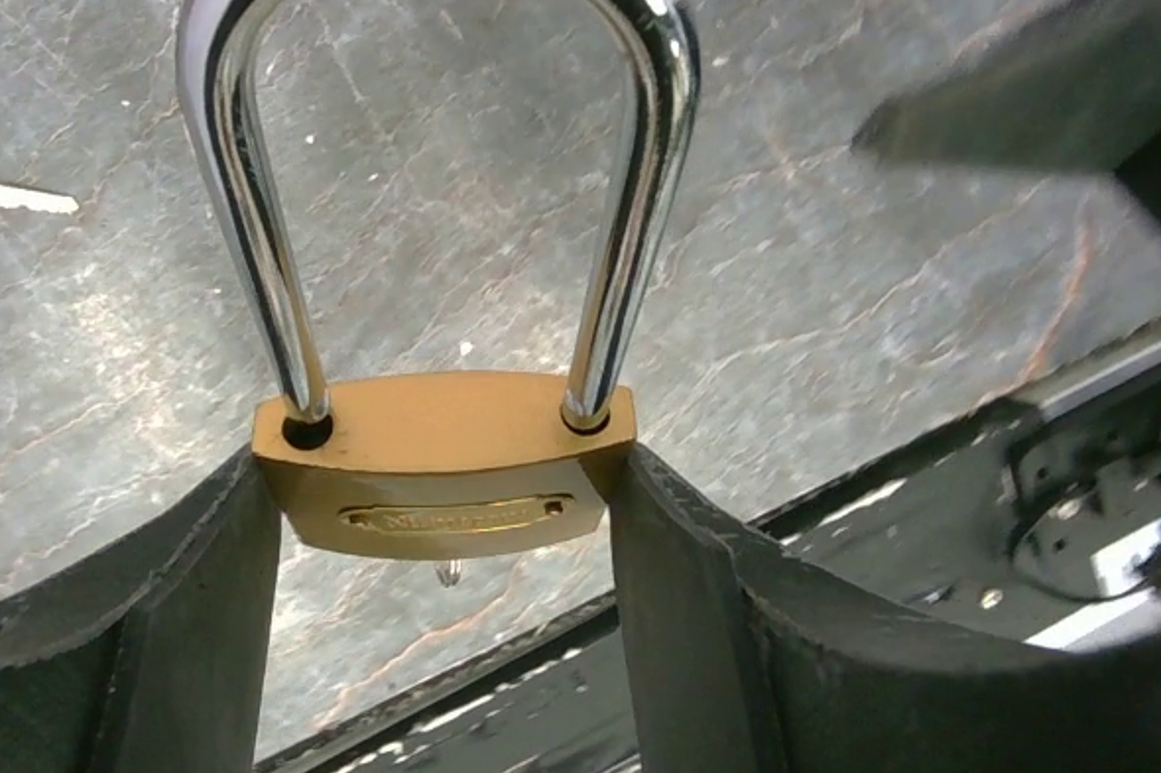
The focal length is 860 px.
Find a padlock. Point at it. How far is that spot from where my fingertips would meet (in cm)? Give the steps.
Where the fingertips would meet: at (450, 459), depth ≈ 14.9 cm
Padlock: at (427, 467), depth ≈ 12.3 cm
Forward = object depth - fingertip depth = 12.3 - 14.9 = -2.6 cm
Right of the fingertips ≈ -0.3 cm
Down from the fingertips ≈ -0.2 cm
Distance = sqrt(forward^2 + right^2 + down^2) = sqrt((-2.6)^2 + (-0.3)^2 + (-0.2)^2) = 2.6 cm
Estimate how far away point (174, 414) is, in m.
0.313
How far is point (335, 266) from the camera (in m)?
0.315
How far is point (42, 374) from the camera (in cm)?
30.0
